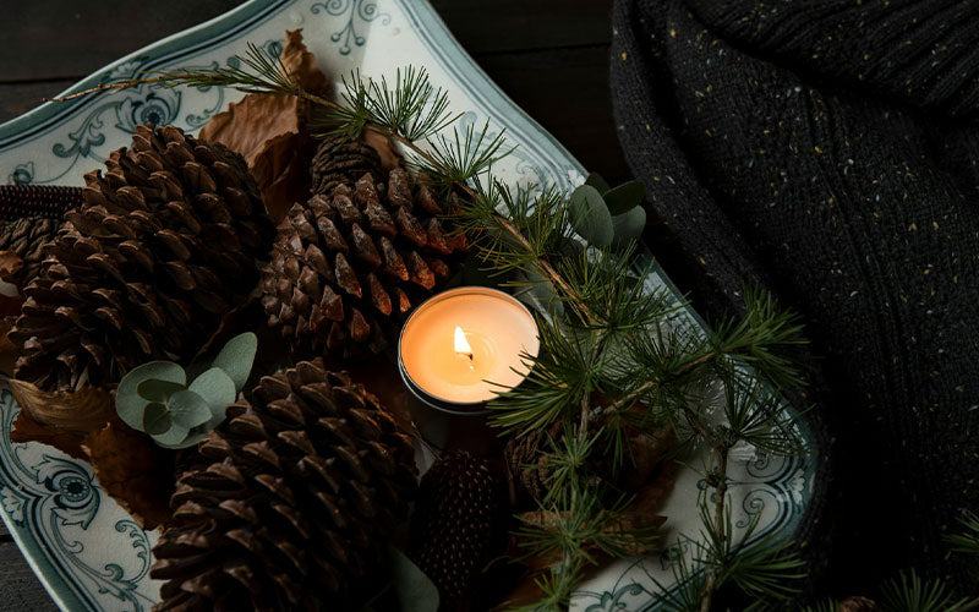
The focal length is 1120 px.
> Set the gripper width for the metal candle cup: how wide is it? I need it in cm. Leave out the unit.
3.6
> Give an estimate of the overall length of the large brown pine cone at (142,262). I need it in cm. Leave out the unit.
7.9
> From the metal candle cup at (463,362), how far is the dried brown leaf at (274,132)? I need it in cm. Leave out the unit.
9.4
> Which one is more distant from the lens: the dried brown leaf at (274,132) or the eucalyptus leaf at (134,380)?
dried brown leaf
